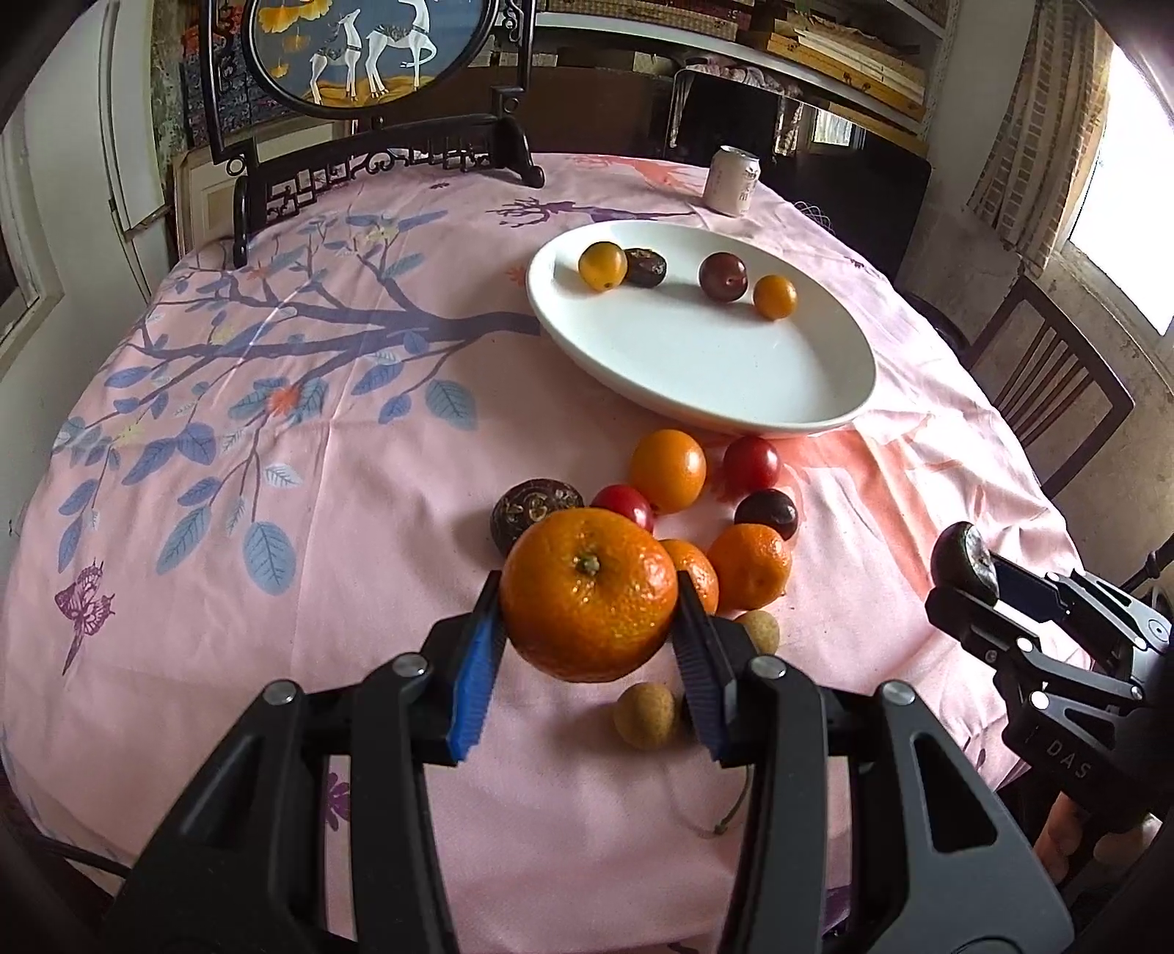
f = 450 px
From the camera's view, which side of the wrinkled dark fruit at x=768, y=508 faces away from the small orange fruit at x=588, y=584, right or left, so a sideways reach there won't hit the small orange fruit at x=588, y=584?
Right
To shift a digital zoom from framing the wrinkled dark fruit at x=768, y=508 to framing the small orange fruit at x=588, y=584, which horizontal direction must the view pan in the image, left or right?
Left
